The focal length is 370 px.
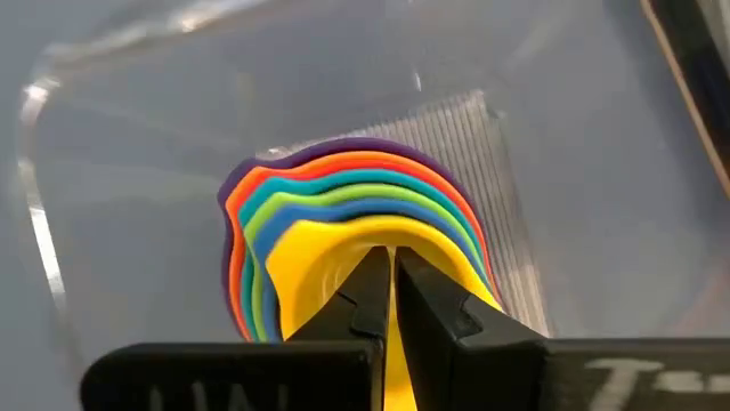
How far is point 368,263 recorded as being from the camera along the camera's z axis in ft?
0.302

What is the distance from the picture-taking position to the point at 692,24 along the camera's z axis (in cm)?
17.0

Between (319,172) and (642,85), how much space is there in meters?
0.170

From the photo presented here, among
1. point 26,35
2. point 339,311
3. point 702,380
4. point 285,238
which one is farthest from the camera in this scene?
point 26,35

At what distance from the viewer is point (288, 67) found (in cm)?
18.7

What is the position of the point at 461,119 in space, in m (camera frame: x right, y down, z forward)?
(0.048, -0.043, 0.183)

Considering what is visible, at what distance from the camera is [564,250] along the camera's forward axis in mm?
182

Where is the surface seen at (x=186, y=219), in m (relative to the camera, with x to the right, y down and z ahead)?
(-0.091, 0.007, 0.190)

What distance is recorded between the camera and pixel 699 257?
6.94 inches

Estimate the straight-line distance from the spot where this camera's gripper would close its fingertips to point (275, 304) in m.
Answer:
0.039

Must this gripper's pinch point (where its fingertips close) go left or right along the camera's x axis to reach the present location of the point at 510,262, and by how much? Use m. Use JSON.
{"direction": "right", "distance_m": 0.062}

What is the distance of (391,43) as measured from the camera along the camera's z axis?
0.184 metres

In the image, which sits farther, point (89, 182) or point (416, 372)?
point (89, 182)

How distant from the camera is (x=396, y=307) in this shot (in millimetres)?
96

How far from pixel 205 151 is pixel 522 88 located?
16.2 centimetres

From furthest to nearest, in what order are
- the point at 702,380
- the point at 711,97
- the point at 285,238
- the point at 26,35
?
the point at 26,35 > the point at 711,97 > the point at 285,238 > the point at 702,380

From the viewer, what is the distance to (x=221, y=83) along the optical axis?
0.617 ft

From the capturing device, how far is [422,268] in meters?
0.088

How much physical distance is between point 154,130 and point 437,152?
14.5cm

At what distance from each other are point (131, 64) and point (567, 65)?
22.0 cm

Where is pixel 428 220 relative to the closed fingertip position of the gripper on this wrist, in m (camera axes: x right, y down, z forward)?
(0.008, -0.014, 0.000)

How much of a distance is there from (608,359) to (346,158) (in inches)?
3.52

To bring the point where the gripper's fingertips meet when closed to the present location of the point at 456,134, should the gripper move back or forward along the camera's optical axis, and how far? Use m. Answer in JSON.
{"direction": "forward", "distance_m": 0.074}

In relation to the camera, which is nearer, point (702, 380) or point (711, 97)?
point (702, 380)

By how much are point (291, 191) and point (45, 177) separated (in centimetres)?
16.9

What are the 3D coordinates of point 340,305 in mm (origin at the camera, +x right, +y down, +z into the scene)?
(-4, 19, 70)
